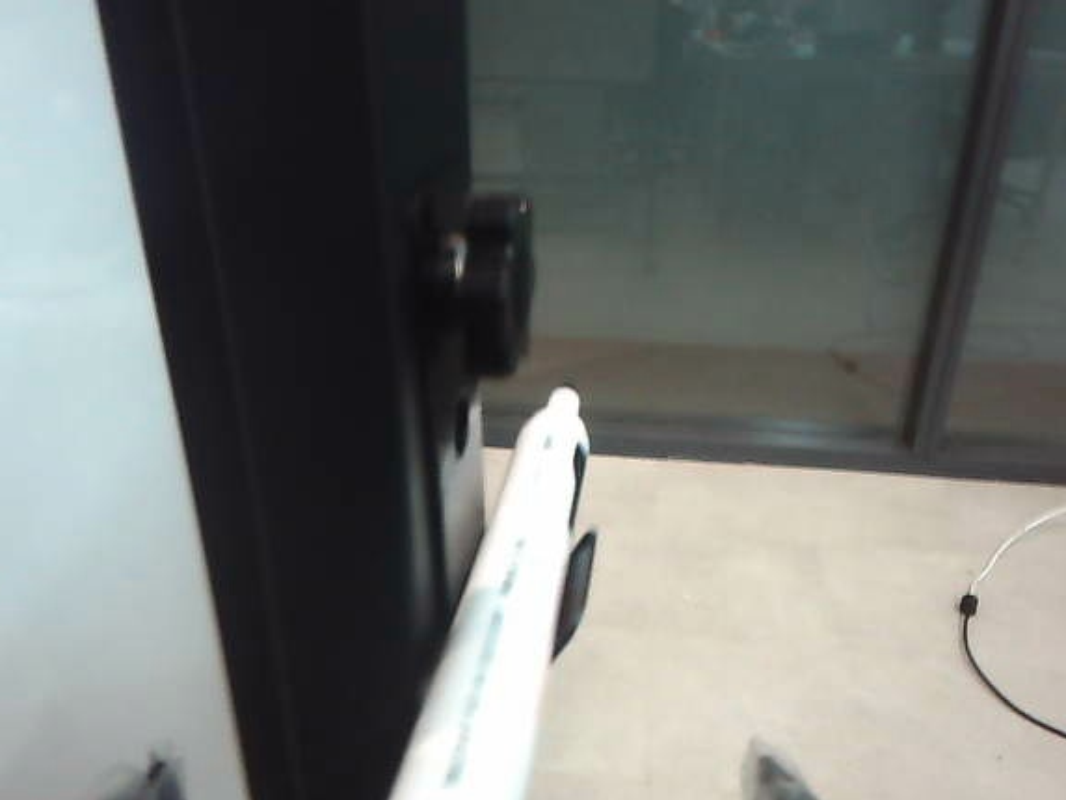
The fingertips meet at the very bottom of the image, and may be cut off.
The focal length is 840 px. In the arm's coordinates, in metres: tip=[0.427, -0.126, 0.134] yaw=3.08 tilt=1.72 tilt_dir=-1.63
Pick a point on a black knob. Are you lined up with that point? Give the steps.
Black knob: at (492, 280)
Spot straight below the gripper: (465, 773)
Gap right in the image ≈ 0.000 m
Gap up in the image ≈ 0.025 m
Image right, in the arm's axes = (cos(yaw), sin(yaw)) = (cos(3.08), sin(3.08)) = (-0.998, 0.062)
Image up, in the arm's axes = (-sin(yaw), cos(yaw)) = (-0.062, -0.998)
Move = gap right × image right + gap up × image up = 0.000 × (-0.998, 0.062) + 0.025 × (-0.062, -0.998) = (-0.002, -0.025) m
Target = tip + move = (0.427, -0.126) + (-0.002, -0.025) = (0.425, -0.151) m
Distance to move = √((-0.002)² + (-0.025)²) = 0.025 m
Lined up (within 0.02 m)? 0.025 ≥ 0.02, so no
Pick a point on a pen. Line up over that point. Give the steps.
Pen: at (499, 635)
Spot straight below the gripper: (465, 773)
Gap right in the image ≈ 0.002 m
Gap up in the image ≈ 0.021 m
Image right, in the arm's axes = (cos(yaw), sin(yaw)) = (cos(3.08), sin(3.08)) = (-0.998, 0.062)
Image up, in the arm's axes = (-sin(yaw), cos(yaw)) = (-0.062, -0.998)
Move = gap right × image right + gap up × image up = 0.002 × (-0.998, 0.062) + 0.021 × (-0.062, -0.998) = (-0.003, -0.021) m
Target = tip + move = (0.427, -0.126) + (-0.003, -0.021) = (0.424, -0.147) m
Distance to move = √((-0.003)² + (-0.021)²) = 0.021 m
Lined up to begin with (within 0.02 m)? 0.021 ≥ 0.02, so no
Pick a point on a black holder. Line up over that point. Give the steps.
Black holder: at (572, 583)
Spot straight below the gripper: (465, 773)
Gap right in the image ≈ 0.013 m
Gap up in the image ≈ 0.040 m
Image right, in the arm's axes = (cos(yaw), sin(yaw)) = (cos(3.08), sin(3.08)) = (-0.998, 0.062)
Image up, in the arm's axes = (-sin(yaw), cos(yaw)) = (-0.062, -0.998)
Move = gap right × image right + gap up × image up = 0.013 × (-0.998, 0.062) + 0.040 × (-0.062, -0.998) = (-0.015, -0.039) m
Target = tip + move = (0.427, -0.126) + (-0.015, -0.039) = (0.412, -0.165) m
Distance to move = √((-0.015)² + (-0.039)²) = 0.042 m
Lined up to begin with (within 0.02 m)? 0.042 ≥ 0.02, so no
